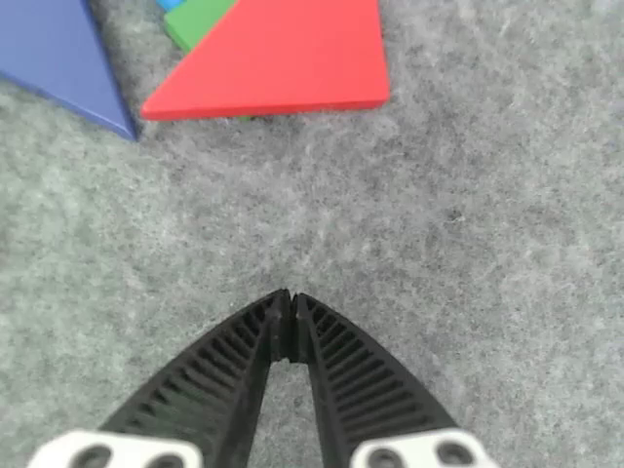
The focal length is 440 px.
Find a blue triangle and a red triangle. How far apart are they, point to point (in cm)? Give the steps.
Blue triangle: pixel (53, 54), depth ≈ 11.6 cm
Red triangle: pixel (278, 56), depth ≈ 12.1 cm
Difference across the image ≈ 5.9 cm
Depth difference = 12.1 - 11.6 = 0.5 cm
Total distance = √(difference across the image² + depth difference²) = √(5.9² + 0.5²) = 5.9 cm
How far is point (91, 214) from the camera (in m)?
0.124
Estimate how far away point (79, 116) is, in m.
0.124
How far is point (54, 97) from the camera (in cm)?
11.6
